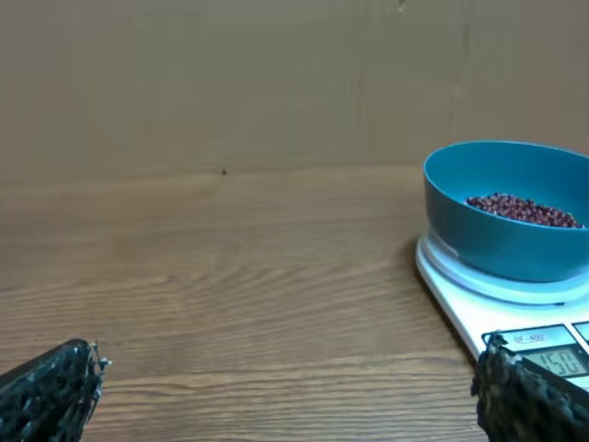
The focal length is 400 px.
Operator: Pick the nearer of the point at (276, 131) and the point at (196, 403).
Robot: The point at (196, 403) is the nearer one.
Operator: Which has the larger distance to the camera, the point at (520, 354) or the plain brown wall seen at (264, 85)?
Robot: Looks like the plain brown wall seen at (264, 85).
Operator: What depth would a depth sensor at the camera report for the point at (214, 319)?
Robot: About 33.9 centimeters.
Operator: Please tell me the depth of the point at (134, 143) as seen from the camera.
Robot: Maybe 57.3 centimeters.
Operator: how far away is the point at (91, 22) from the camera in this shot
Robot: 49.2 centimeters from the camera.
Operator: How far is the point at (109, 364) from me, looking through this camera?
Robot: Estimated at 30.0 centimeters.
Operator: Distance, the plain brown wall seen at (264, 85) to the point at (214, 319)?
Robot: They're about 34.8 centimeters apart.
